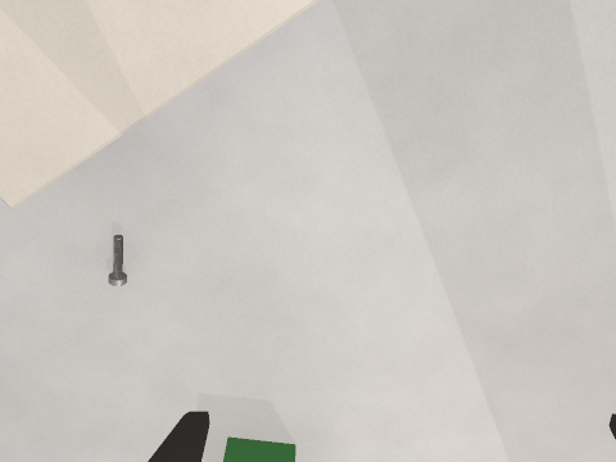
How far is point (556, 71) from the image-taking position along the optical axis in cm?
16.5

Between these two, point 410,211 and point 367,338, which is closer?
point 410,211

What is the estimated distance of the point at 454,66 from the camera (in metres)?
0.165

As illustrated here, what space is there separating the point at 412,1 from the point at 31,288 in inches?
5.93

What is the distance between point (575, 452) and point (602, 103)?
0.137 m

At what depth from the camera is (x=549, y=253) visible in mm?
190

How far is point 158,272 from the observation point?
0.197 metres

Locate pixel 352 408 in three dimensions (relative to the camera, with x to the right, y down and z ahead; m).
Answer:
(0.016, 0.066, 0.220)

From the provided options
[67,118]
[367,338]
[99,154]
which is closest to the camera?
[67,118]

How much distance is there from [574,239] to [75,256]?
0.161 metres

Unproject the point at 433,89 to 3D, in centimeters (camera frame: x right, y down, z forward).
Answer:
(3.6, -4.0, 16.8)

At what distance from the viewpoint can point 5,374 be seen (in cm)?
21.7

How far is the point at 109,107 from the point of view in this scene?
0.146 m

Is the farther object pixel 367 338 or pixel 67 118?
pixel 367 338

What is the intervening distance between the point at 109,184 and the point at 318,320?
81mm

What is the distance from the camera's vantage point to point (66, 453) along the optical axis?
0.766ft

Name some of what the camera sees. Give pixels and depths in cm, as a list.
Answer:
- bolt (118, 272): 19.2 cm

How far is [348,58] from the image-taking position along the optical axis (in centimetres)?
16.5
